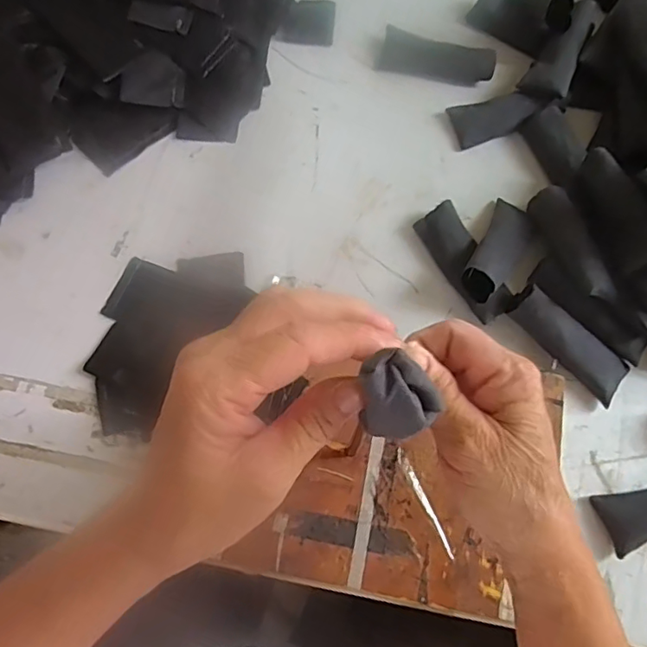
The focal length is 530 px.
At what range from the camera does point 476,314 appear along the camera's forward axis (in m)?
0.424

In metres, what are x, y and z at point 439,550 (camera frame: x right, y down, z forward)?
(0.081, 0.159, 0.370)

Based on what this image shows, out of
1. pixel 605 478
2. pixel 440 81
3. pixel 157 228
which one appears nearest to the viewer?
pixel 605 478

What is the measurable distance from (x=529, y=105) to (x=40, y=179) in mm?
445

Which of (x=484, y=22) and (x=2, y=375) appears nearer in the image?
(x=2, y=375)

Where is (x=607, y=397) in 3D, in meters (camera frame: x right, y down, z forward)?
(0.221, 0.058, 0.413)

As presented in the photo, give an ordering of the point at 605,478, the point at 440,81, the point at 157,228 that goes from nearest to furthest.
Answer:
1. the point at 605,478
2. the point at 157,228
3. the point at 440,81

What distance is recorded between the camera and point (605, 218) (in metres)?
0.427

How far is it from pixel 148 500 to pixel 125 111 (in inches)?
15.86

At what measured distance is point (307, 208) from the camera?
0.473m

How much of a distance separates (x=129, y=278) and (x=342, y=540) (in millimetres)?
270

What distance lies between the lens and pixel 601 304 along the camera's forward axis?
41.4 cm

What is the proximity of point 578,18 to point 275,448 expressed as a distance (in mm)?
512

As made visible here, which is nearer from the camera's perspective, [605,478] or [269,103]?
[605,478]

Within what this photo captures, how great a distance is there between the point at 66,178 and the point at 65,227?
0.046 m

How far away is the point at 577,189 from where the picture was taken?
453 mm

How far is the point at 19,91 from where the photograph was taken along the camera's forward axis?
0.462m

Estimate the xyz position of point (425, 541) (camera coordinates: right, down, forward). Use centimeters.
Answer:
(7.1, 15.3, 37.2)

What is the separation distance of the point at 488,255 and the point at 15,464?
0.390m

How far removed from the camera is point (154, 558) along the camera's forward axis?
19.3 cm

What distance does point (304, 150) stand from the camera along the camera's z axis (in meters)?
0.492

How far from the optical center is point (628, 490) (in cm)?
39.6

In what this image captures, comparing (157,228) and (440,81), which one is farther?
(440,81)
